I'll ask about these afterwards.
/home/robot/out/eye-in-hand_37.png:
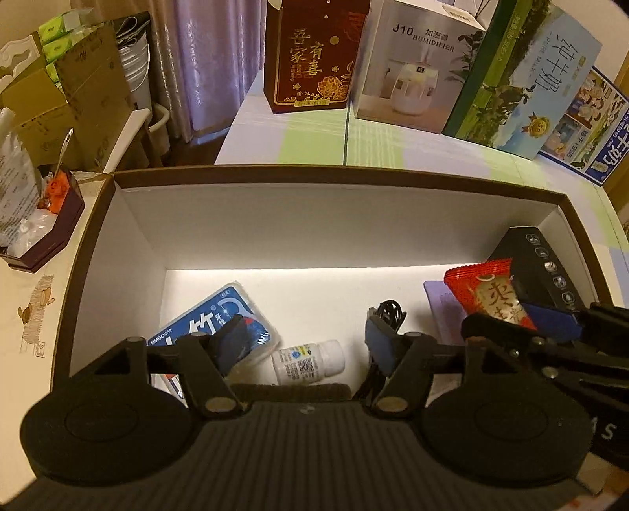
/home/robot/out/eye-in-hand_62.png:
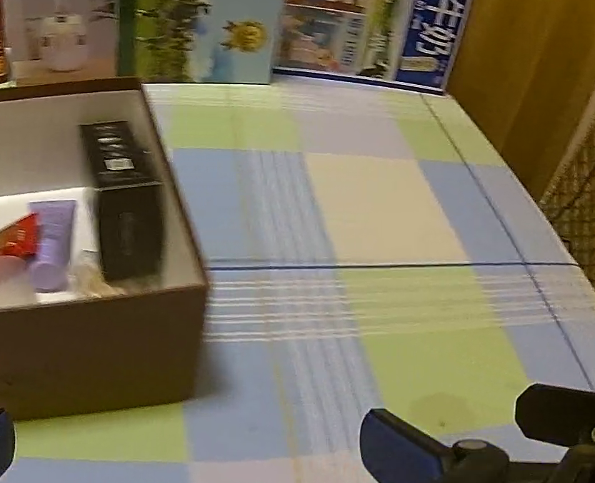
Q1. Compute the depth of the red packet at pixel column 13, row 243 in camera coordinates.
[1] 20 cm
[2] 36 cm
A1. [2] 36 cm

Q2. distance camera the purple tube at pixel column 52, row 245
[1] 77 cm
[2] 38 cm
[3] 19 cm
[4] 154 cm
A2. [2] 38 cm

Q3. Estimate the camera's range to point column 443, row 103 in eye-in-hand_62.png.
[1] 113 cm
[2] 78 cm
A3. [2] 78 cm

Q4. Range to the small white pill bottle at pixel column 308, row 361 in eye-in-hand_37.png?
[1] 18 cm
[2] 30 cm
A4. [1] 18 cm

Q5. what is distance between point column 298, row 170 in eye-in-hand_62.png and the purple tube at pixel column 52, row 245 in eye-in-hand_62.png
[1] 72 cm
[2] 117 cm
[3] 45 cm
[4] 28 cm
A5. [4] 28 cm

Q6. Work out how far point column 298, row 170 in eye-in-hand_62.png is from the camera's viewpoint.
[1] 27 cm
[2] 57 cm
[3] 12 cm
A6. [2] 57 cm

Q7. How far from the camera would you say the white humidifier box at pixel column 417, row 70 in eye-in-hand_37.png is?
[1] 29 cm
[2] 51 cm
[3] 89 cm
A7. [1] 29 cm

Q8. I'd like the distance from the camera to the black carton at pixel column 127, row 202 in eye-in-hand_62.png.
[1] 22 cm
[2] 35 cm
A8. [2] 35 cm

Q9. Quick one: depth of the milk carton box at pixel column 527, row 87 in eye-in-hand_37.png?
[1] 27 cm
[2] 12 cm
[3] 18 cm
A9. [1] 27 cm

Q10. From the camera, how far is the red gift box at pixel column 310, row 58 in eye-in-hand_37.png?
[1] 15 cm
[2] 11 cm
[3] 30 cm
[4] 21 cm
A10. [3] 30 cm

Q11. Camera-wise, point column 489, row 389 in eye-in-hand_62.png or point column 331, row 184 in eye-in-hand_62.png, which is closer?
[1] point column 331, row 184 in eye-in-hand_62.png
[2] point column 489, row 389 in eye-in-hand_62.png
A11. [2] point column 489, row 389 in eye-in-hand_62.png

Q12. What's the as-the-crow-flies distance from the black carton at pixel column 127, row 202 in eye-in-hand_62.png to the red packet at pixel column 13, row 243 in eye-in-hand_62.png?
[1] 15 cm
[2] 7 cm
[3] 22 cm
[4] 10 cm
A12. [4] 10 cm

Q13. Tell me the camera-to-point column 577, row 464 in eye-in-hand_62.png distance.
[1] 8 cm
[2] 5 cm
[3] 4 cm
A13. [1] 8 cm

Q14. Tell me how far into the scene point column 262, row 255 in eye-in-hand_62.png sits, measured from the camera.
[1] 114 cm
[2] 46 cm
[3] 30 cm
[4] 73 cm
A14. [2] 46 cm

